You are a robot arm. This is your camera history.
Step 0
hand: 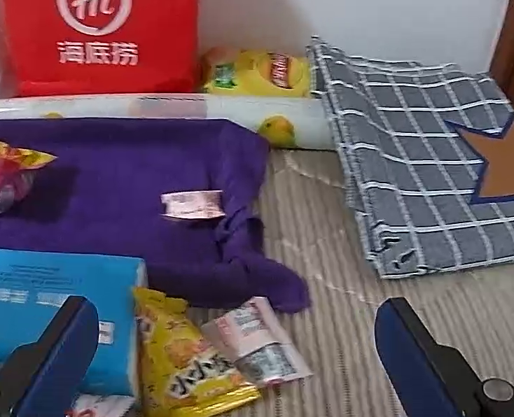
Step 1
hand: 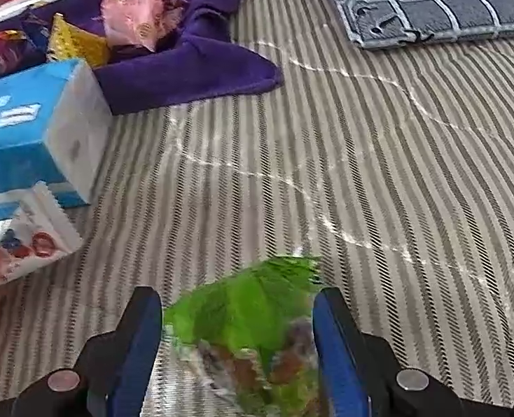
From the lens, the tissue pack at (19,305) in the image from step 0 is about 22 centimeters away.
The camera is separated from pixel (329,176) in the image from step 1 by 22 centimeters.
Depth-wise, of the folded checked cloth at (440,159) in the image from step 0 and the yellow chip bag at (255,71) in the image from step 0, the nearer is the folded checked cloth.
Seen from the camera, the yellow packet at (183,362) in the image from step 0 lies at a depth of 23 centimeters.
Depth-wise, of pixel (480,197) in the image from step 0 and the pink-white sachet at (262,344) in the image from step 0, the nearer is the pink-white sachet at (262,344) in the image from step 0.
